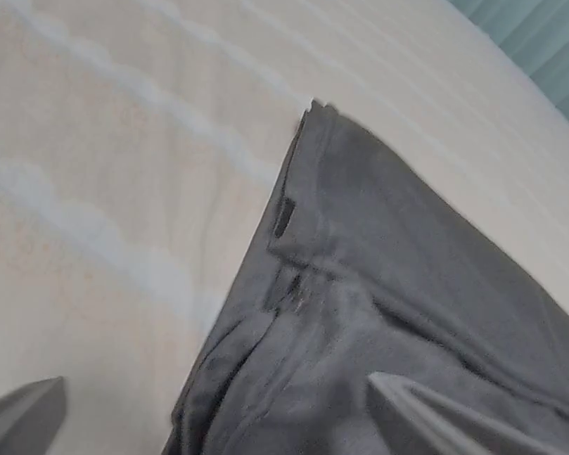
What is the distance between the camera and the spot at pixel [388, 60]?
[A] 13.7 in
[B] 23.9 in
A
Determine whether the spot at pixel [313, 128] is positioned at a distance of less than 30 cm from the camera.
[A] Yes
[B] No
A
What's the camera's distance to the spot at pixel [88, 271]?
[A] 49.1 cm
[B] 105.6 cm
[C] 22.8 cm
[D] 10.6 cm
D
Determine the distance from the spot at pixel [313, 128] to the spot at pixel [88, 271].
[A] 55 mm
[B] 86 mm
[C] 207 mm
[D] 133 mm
D
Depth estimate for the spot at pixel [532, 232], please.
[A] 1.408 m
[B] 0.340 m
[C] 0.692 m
B
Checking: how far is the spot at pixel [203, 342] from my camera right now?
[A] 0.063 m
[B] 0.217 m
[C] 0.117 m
C
